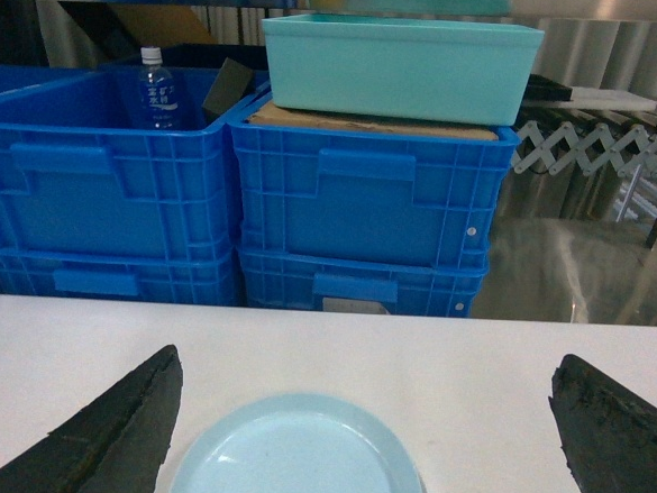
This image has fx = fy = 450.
How far is the teal bin located at x=399, y=63 from me, looking through this camera? I need it in centimeters. Roughly is fine. Leave out the unit. -> 52
Where along the depth axis is the spot at x=411, y=425, counting from the camera? I need it in centimeters. Roughly is fine. Leave out the unit. -> 40
Is the blue tray located at x=297, y=467 out past 20 cm from the camera? -> Yep.
Say how far the blue tray located at x=297, y=467 is from the spot at x=390, y=134. I need it in centimeters. Roughly is fine. Leave out the unit. -> 34
I need the actual distance from the teal bin located at x=399, y=63 to the spot at x=411, y=425, not the on-screen one. I need it in centimeters. Roughly is fine. Leave out the unit. -> 39
